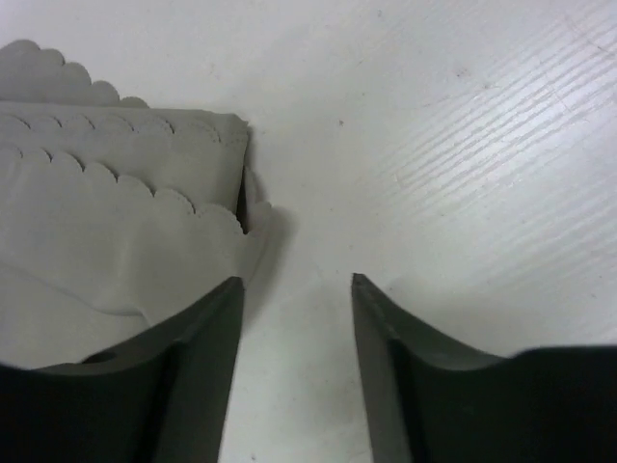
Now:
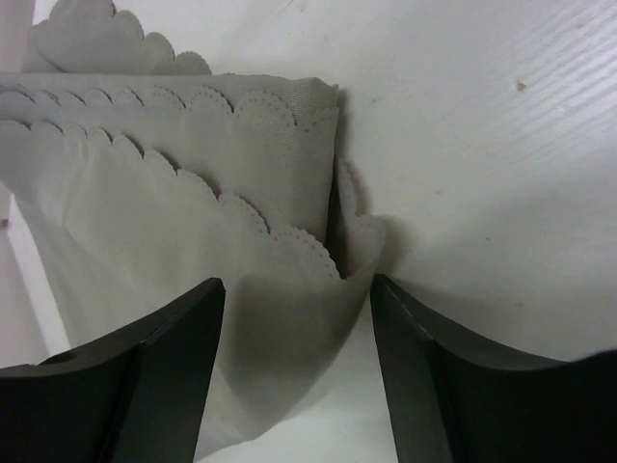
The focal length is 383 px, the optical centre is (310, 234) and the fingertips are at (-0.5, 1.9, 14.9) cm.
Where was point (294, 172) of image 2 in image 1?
[217, 172]
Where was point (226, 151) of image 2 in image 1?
[166, 160]
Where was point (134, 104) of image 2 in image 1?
[85, 128]
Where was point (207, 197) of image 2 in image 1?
[144, 194]
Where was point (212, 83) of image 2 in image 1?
[159, 113]
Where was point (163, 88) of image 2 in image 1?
[116, 116]
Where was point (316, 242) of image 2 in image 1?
[228, 212]
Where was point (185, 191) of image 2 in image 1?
[123, 191]
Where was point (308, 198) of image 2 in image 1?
[226, 189]
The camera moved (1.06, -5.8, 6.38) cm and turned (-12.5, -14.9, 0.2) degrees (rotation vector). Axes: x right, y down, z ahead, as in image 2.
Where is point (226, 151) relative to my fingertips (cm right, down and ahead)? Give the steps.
Match in image 1: (166, 160)
Lens distortion: small
With the camera's turn undone = (166, 160) rotated by (12.5, 14.9, -0.2) degrees = (266, 76)
Parallax in y = 76 - 151 = -75 px
Pixels from centre = 76 - 234 = -158 px
Depth = (focal length · move down - pixels from centre · move ahead) / parallax = (383 · (-5.8) - (-158) · 6.38) / (-75) = (-2221.4 - (-1008.04)) / (-75) = -1213.36 / (-75) = 16.2 cm
Right of the camera = (x - centre x) · depth / focal length = (226 - 310) · 16.2 / 383 = -3.6 cm
Down from the camera = (y - centre y) · depth / focal length = (151 - 234) · 16.2 / 383 = -3.5 cm
From the fingertips = (right, down, depth) - fingertips = (-3.6, -3.5, 16.2) - (-0.5, 1.9, 14.9) = (-3.1, -5.4, 1.3) cm
Would closing now pinch that exact spot? no
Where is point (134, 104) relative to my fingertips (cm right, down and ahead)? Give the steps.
Match in image 1: (85, 128)
Lens distortion: small
With the camera's turn undone = (85, 128) rotated by (12.5, 14.9, -0.2) degrees = (191, 49)
Parallax in x = 191 - 134 = 57 px
Pixels from centre = 191 - 310 = -119 px
Depth = (focal length · move right - pixels from centre · move ahead) / parallax = (383 · 1.06 - (-119) · 6.38) / 57 = (405.98 - (-759.22)) / 57 = 1165.2 / 57 = 20.4 cm
Right of the camera = (x - centre x) · depth / focal length = (134 - 310) · 20.4 / 383 = -9.4 cm
Down from the camera = (y - centre y) · depth / focal length = (104 - 234) · 20.4 / 383 = -6.9 cm
From the fingertips = (right, down, depth) - fingertips = (-9.4, -6.9, 20.4) - (-0.5, 1.9, 14.9) = (-8.9, -8.8, 5.5) cm
Would closing now pinch that exact spot? no
